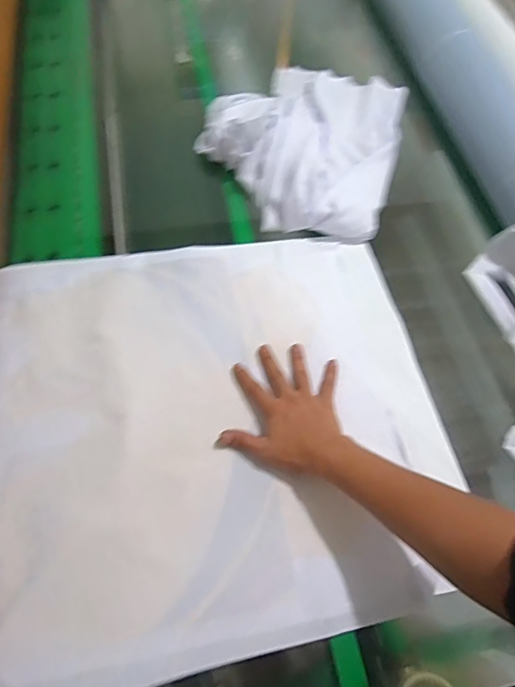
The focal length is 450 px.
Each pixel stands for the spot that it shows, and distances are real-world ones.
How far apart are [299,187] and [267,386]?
32.6cm

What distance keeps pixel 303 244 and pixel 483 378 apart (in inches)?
20.88

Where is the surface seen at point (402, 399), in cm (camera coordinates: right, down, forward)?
(19.4, 7.5, 60.6)

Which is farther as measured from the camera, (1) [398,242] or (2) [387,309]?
(1) [398,242]

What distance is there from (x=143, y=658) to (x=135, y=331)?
1.271 ft

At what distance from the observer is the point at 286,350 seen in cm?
63.0

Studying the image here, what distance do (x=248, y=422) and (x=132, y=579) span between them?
0.218m

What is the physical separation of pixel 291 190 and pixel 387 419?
37.7cm

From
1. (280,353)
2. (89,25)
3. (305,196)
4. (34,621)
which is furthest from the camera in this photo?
(89,25)

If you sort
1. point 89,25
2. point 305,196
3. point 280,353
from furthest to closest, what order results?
point 89,25, point 305,196, point 280,353

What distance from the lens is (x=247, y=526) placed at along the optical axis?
1.727 feet

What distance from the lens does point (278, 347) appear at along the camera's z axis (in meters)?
0.633

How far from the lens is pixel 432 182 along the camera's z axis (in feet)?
3.658

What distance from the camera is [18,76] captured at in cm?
83.5

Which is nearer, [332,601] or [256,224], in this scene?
[332,601]

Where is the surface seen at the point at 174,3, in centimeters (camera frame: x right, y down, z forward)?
(-37.6, -153.8, 204.9)

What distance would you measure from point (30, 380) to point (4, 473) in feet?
0.396

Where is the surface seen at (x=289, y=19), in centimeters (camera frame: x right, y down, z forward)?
(14.1, -142.3, 199.3)

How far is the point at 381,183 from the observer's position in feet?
2.526

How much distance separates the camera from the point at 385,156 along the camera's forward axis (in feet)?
2.669

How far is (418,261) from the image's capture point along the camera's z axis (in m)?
1.211

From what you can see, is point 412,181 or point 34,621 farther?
point 412,181

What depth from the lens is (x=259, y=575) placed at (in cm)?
50.1
